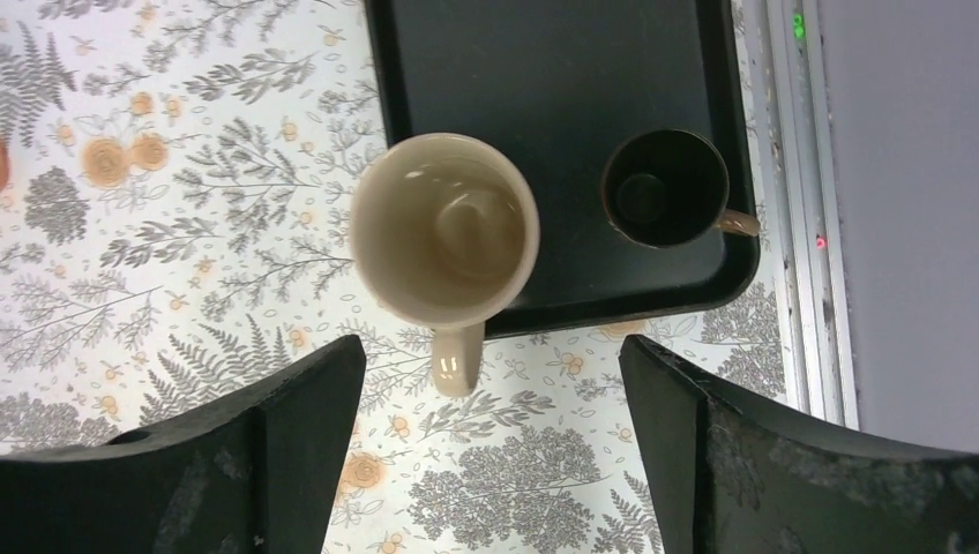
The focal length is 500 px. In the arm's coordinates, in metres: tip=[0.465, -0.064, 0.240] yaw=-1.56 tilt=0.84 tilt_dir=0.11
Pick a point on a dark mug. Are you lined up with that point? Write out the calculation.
Dark mug: at (664, 179)
Where the gripper would land if lowered straight down: (527, 295)
Offset right in the image ≈ 0.095 m
Offset up in the image ≈ 0.081 m
Image right, in the arm's axes = (cos(yaw), sin(yaw)) = (cos(-1.56), sin(-1.56)) = (0.011, -1.000)
Image up, in the arm's axes = (-sin(yaw), cos(yaw)) = (1.000, 0.011)
Move = offset right × image right + offset up × image up = 0.095 × (0.011, -1.000) + 0.081 × (1.000, 0.011) = (0.082, -0.094) m
Goal = tip + move = (0.465, -0.064) + (0.082, -0.094) = (0.547, -0.158) m
Distance to move = √(0.082² + (-0.094)²) = 0.125 m
Lined up (within 0.02 m)? 0.125 ≥ 0.02, so no
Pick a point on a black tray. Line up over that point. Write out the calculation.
Black tray: at (548, 77)
Where the gripper would land if lowered straight down: (527, 295)
Offset right in the image ≈ 0.016 m
Offset up in the image ≈ 0.157 m
Image right, in the arm's axes = (cos(yaw), sin(yaw)) = (cos(-1.56), sin(-1.56)) = (0.011, -1.000)
Image up, in the arm's axes = (-sin(yaw), cos(yaw)) = (1.000, 0.011)
Move = offset right × image right + offset up × image up = 0.016 × (0.011, -1.000) + 0.157 × (1.000, 0.011) = (0.157, -0.014) m
Goal = tip + move = (0.465, -0.064) + (0.157, -0.014) = (0.622, -0.078) m
Distance to move = √(0.157² + (-0.014)²) = 0.158 m
Lined up before moving (within 0.02 m)? 0.158 ≥ 0.02, so no
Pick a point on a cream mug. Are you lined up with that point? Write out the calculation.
Cream mug: at (443, 212)
Where the gripper would land if lowered straight down: (527, 295)
Offset right in the image ≈ -0.060 m
Offset up in the image ≈ 0.061 m
Image right, in the arm's axes = (cos(yaw), sin(yaw)) = (cos(-1.56), sin(-1.56)) = (0.011, -1.000)
Image up, in the arm's axes = (-sin(yaw), cos(yaw)) = (1.000, 0.011)
Move = offset right × image right + offset up × image up = -0.060 × (0.011, -1.000) + 0.061 × (1.000, 0.011) = (0.060, 0.061) m
Goal = tip + move = (0.465, -0.064) + (0.060, 0.061) = (0.525, -0.003) m
Distance to move = √(0.060² + 0.061²) = 0.086 m
Lined up (within 0.02 m)? 0.086 ≥ 0.02, so no
